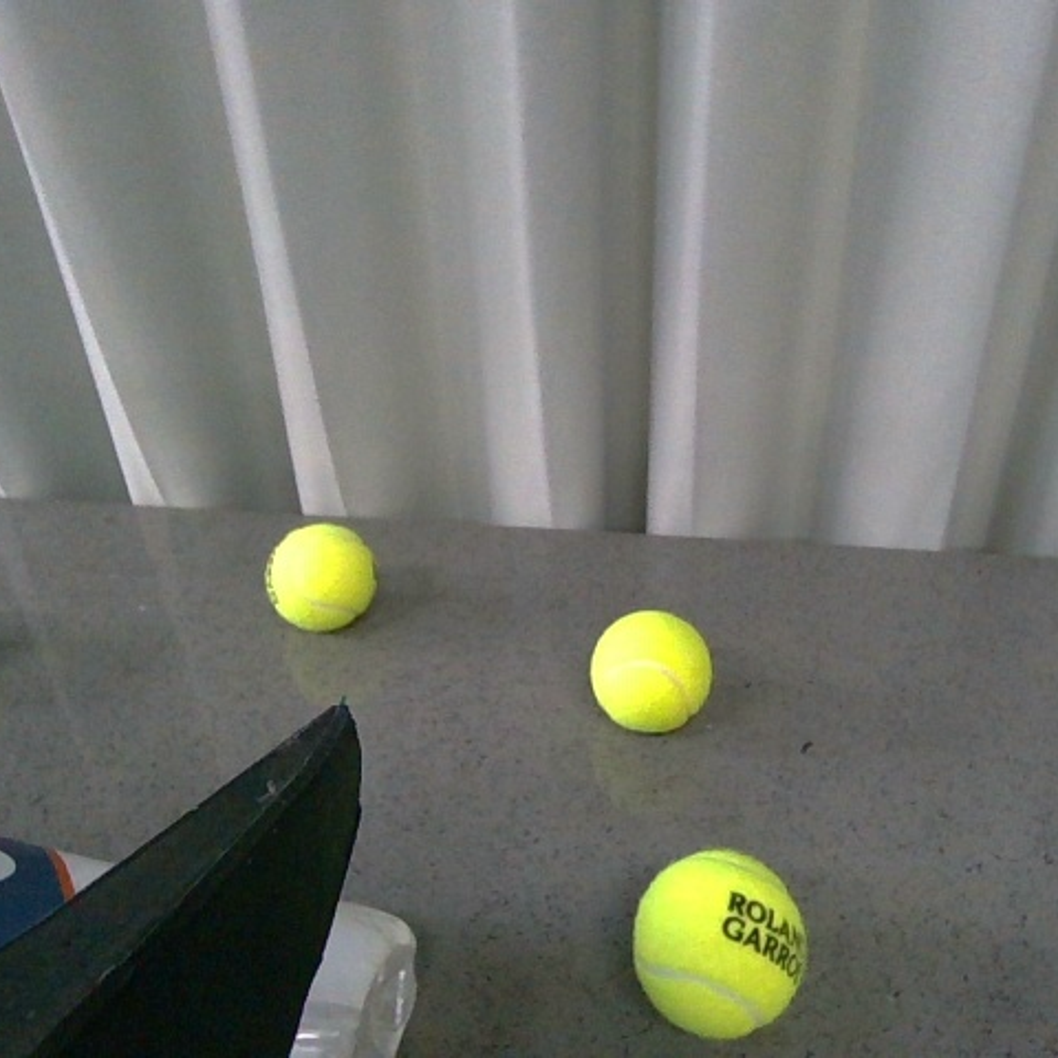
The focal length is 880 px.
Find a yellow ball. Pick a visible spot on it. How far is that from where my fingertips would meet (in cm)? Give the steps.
Where the fingertips would meet: at (708, 736), depth ≈ 10.0 cm
Yellow ball: at (719, 931), depth ≈ 32.4 cm
Forward = object depth − fingertip depth = 32.4 − 10.0 = 22.4 cm
Right of the fingertips ≈ 2.2 cm
Down from the fingertips ≈ 12.3 cm
Straight-line distance = √(forward² + right² + down²) = √(22.4² + 2.2² + 12.3²) = 25.6 cm
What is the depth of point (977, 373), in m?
0.610
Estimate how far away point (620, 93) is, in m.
0.551
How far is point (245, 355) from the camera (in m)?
0.674
